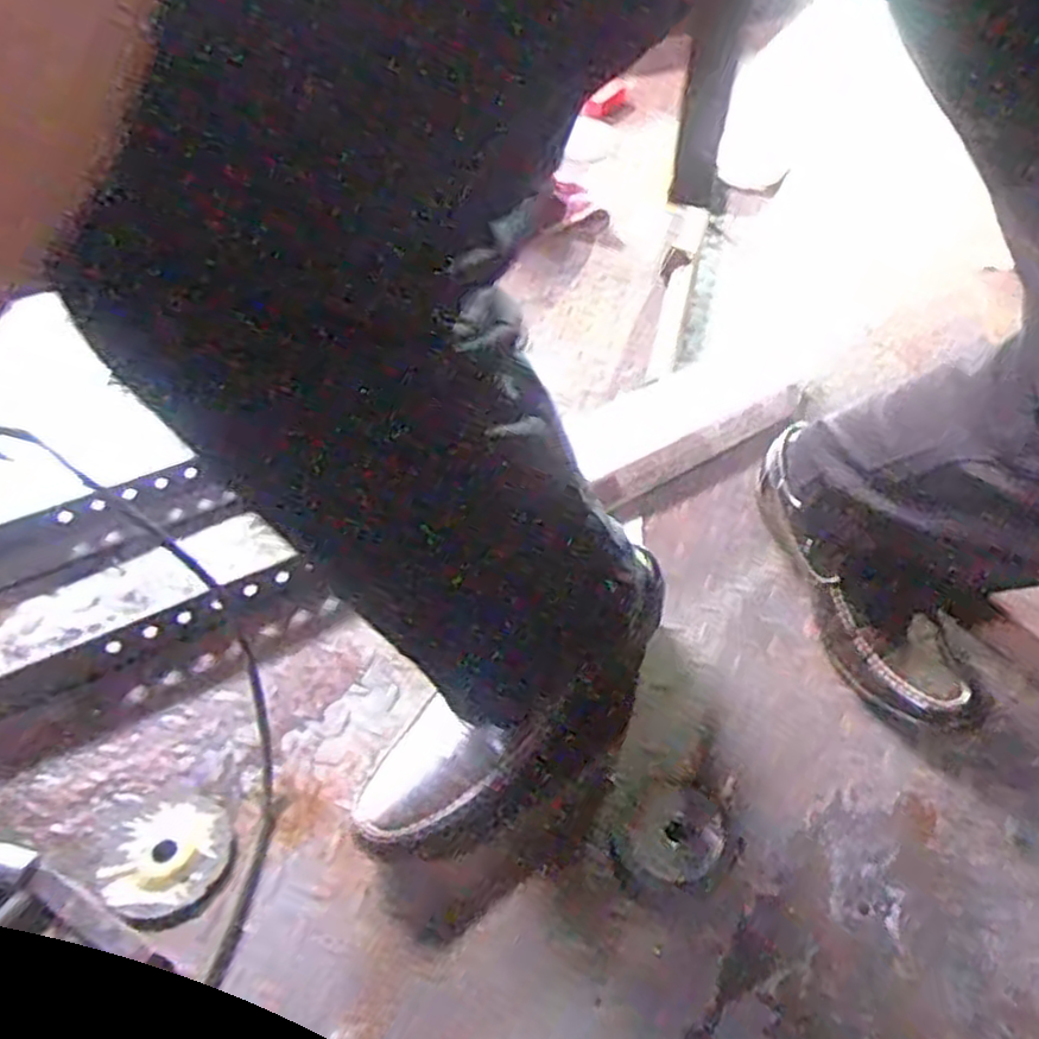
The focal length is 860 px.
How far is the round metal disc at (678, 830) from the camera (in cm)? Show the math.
Opposite edges: (613, 836), (728, 836)
Actual size ≈ 8.2 cm
Size in pixels = 728 − 613 = 115 px
Depth = focal length × actual size ÷ size in pixels = 860 × 8.2 ÷ 115 = 61.3 cm
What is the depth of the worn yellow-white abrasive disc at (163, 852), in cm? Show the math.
Opposite edges: (96, 848), (235, 848)
Actual size ≈ 9.4 cm
Size in pixels = 235 − 96 = 139 px
Depth = focal length × actual size ÷ size in pixels = 860 × 9.4 ÷ 139 = 58.2 cm
